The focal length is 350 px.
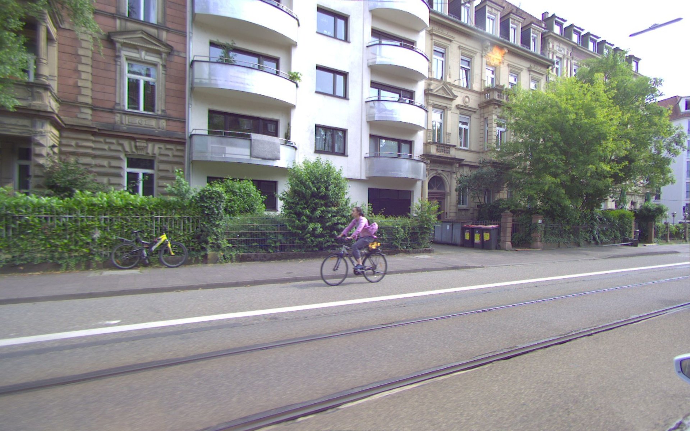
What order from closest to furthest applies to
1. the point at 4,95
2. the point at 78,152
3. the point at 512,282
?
the point at 512,282, the point at 4,95, the point at 78,152

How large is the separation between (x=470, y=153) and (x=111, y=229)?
21.2 meters

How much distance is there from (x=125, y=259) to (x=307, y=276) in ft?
15.0

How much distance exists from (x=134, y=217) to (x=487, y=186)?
17.8m

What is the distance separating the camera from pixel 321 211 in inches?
463

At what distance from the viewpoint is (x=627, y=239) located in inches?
860

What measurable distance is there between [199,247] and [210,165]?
6.50 metres

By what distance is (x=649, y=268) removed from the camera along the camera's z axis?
11.0 meters

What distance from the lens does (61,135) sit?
504 inches

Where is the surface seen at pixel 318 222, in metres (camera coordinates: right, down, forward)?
(-0.95, 0.13, 11.74)

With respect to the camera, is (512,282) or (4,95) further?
(4,95)

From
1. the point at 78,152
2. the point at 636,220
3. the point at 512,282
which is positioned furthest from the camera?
the point at 636,220

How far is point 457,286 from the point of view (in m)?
7.68

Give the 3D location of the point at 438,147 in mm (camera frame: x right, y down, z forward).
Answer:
(5669, -4224, 21992)

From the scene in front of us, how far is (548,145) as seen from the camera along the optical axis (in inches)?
705

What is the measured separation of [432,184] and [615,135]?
980 centimetres

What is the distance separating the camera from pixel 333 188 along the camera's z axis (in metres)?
11.8

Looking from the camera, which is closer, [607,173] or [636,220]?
[607,173]

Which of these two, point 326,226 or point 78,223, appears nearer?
point 78,223

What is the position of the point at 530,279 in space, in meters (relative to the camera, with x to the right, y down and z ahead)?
(4.48, 1.44, 8.69)

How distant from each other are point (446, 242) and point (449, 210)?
527 cm

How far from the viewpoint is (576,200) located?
721 inches

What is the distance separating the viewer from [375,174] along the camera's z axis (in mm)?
19856
